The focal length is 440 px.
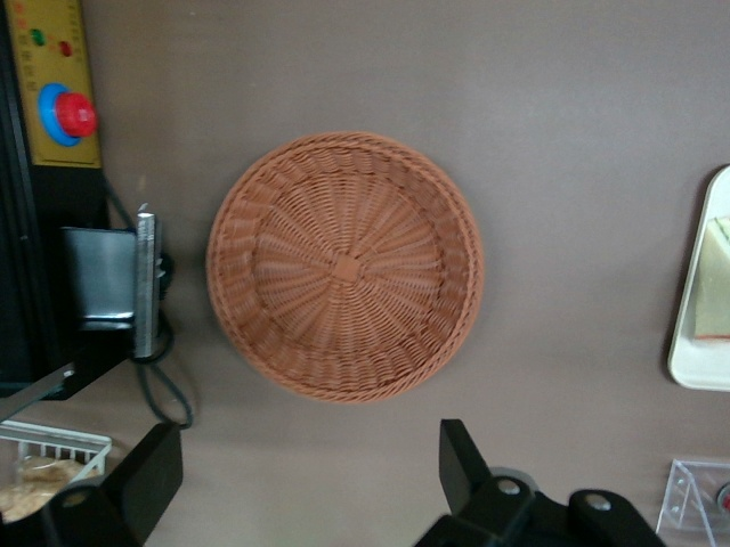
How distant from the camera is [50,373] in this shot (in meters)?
0.432

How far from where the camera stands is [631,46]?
460 millimetres

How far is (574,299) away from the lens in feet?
1.714

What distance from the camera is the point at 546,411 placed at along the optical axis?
555mm

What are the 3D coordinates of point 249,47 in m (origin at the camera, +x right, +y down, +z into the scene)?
(-0.128, -0.249, 0.472)

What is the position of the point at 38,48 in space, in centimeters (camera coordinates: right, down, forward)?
(-30.4, -21.3, 40.6)

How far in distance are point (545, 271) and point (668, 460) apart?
0.304 m

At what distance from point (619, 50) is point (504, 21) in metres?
0.125

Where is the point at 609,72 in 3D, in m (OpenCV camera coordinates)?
(0.256, -0.220, 0.466)

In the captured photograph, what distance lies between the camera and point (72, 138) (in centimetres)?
44.1

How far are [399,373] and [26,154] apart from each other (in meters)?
0.418

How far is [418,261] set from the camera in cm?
50.2

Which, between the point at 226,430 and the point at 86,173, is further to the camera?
the point at 226,430

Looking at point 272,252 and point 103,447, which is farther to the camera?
point 103,447

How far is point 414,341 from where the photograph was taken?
0.514 meters

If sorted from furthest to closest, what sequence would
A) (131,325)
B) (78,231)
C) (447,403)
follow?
1. (447,403)
2. (131,325)
3. (78,231)

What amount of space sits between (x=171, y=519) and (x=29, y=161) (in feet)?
1.602

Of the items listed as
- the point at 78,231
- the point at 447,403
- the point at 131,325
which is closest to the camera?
the point at 78,231

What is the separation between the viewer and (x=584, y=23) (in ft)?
1.498

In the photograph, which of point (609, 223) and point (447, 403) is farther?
point (447, 403)

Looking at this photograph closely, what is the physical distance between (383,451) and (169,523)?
1.047 feet

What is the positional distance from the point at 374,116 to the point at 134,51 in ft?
0.886

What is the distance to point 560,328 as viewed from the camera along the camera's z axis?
531mm
